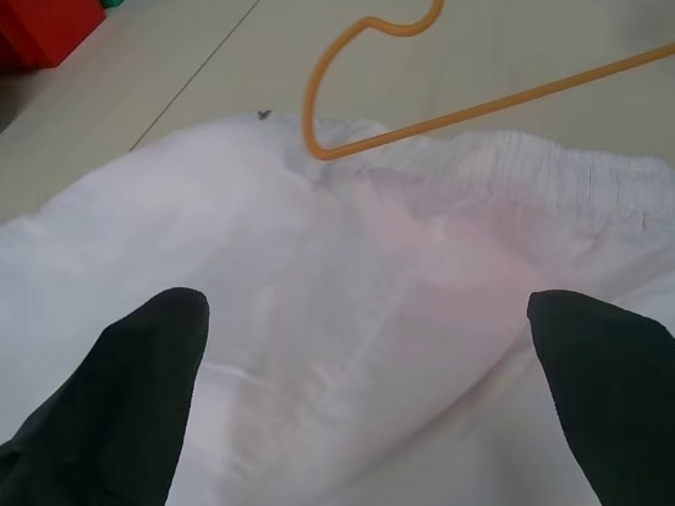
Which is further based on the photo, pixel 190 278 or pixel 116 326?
pixel 190 278

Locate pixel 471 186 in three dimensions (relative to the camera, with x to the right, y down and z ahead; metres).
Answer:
(0.057, -0.028, 0.208)

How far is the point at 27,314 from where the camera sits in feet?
0.690

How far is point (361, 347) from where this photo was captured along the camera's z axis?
16.7 cm

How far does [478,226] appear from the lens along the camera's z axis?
192mm

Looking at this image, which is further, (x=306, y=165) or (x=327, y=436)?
(x=306, y=165)

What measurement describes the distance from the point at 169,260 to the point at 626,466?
0.186 metres

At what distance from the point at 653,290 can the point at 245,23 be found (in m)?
0.386

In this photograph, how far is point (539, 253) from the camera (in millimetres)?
180

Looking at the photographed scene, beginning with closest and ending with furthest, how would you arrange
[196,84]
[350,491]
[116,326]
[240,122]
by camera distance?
[116,326], [350,491], [240,122], [196,84]

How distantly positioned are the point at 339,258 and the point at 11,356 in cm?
14.2

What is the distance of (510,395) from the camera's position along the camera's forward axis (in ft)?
0.480

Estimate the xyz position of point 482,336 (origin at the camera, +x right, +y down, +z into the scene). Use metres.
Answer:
(0.048, 0.028, 0.161)

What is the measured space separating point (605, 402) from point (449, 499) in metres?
0.071

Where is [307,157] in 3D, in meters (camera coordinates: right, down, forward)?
(-0.015, -0.047, 0.239)

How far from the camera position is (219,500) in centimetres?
14.1

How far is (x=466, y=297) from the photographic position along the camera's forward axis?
0.173 meters

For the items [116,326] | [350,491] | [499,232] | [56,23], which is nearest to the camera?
[116,326]

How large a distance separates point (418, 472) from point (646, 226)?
0.412 feet

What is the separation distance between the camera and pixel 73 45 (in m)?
0.504

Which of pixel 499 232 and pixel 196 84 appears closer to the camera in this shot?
pixel 499 232

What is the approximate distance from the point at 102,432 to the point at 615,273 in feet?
0.552

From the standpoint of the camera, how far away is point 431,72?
0.298m
